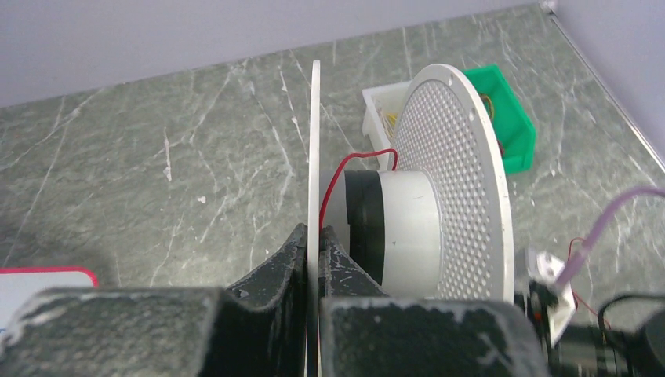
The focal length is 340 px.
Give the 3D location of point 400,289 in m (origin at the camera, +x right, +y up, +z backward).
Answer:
(0.034, -0.049, -0.169)

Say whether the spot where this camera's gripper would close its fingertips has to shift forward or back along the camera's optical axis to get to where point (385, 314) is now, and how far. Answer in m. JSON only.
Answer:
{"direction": "back", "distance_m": 0.116}

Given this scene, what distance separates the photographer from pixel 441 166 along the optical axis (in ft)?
0.55

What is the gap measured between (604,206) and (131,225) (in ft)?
2.52

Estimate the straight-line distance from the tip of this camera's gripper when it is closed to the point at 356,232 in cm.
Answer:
2.4

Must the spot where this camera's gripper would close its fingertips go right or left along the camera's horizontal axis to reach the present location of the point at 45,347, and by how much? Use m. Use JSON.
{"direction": "left", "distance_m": 0.020}

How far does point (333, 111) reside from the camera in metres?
0.61

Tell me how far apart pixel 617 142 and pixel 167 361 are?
801 millimetres

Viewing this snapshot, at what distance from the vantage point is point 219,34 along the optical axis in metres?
0.60

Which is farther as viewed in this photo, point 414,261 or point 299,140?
point 299,140

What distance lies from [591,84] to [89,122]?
0.95 metres

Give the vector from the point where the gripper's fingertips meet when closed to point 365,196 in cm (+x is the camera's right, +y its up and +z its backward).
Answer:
(2.2, 1.4, -1.7)

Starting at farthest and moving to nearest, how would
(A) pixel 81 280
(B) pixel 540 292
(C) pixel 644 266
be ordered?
(C) pixel 644 266 > (A) pixel 81 280 > (B) pixel 540 292

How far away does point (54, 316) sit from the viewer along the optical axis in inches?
1.28

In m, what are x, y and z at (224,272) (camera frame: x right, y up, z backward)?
(-0.157, -0.119, -0.495)

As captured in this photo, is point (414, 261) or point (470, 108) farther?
point (414, 261)

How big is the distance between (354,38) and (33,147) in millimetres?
608

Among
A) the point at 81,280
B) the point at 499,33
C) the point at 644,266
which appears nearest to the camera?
the point at 81,280

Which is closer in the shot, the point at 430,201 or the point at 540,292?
the point at 430,201

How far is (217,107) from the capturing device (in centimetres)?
60.6

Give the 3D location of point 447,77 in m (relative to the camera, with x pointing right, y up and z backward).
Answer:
(0.056, 0.055, -0.164)

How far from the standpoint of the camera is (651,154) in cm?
60.7

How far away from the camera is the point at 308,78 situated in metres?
0.64

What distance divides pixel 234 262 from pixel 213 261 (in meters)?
0.03

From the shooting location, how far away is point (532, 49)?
2.282 feet

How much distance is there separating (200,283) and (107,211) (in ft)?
0.63

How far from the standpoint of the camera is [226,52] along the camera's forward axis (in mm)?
633
